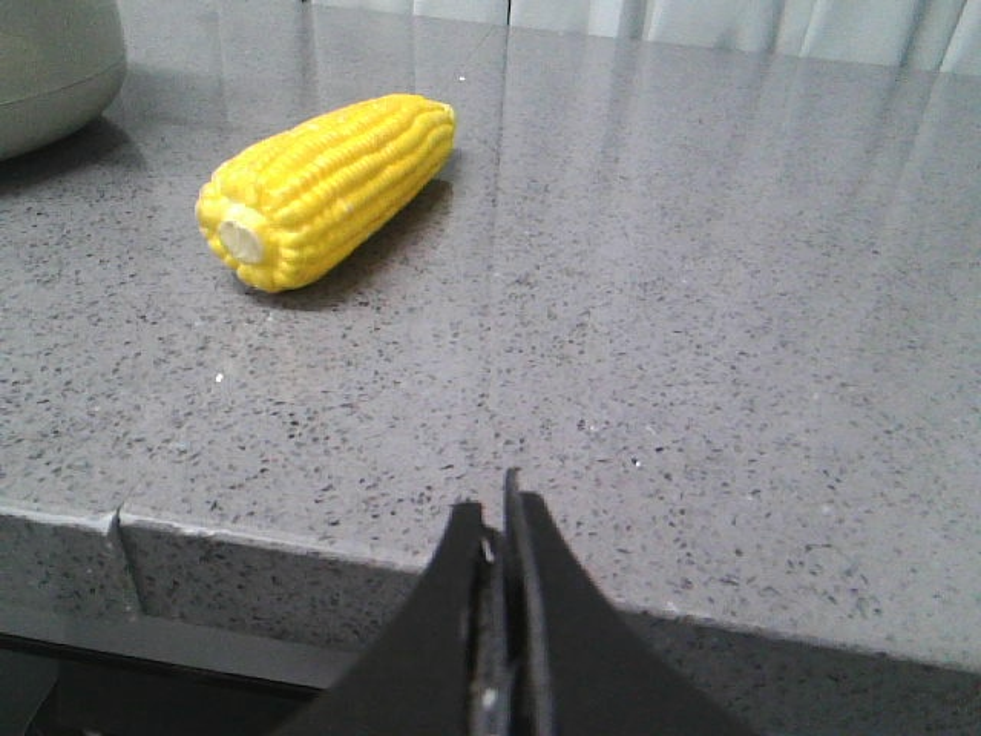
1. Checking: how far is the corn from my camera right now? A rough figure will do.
around 25 cm
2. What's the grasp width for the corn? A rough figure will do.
around 5 cm
